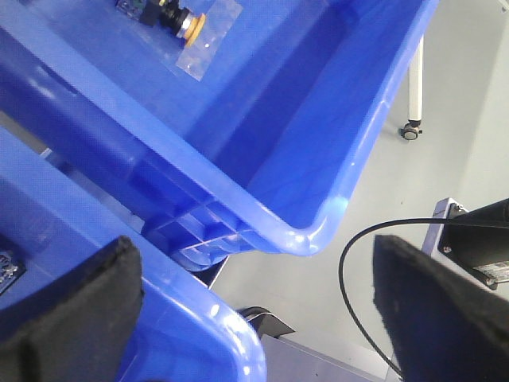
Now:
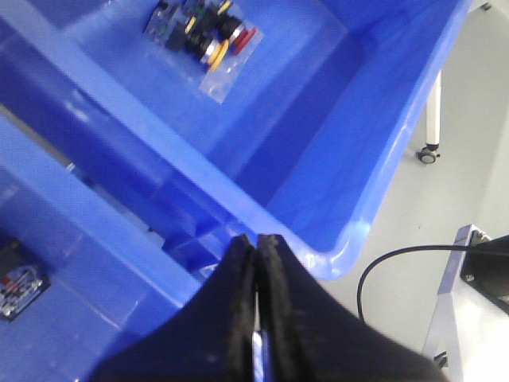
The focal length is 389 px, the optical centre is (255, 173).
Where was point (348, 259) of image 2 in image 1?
[327, 235]
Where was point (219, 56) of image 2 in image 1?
[195, 30]
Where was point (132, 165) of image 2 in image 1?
[103, 144]
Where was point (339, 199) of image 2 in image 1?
[318, 175]
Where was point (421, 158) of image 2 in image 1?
[403, 135]
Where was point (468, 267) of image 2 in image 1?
[445, 239]
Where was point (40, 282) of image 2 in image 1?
[15, 268]
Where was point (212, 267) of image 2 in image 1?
[193, 247]
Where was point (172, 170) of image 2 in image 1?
[146, 149]
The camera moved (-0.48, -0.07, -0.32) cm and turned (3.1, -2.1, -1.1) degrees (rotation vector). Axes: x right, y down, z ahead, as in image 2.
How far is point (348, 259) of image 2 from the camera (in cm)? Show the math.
Same point in image 1: (327, 235)
Lens distortion: small
With the camera's turn undone = (327, 235) rotated by (-3.1, 2.1, 1.1) degrees = (341, 259)
Shift in x = 341 − 348 = -7 px, too small to triangulate
Depth by eye ≈ 23.0 cm
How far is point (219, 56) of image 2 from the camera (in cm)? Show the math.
Same point in image 1: (195, 30)
Lens distortion: small
With the camera's turn undone = (195, 30) rotated by (-3.1, 2.1, 1.1) degrees = (213, 53)
Shift in x = 213 − 219 = -6 px, too small to triangulate
Depth by eye ≈ 41.4 cm
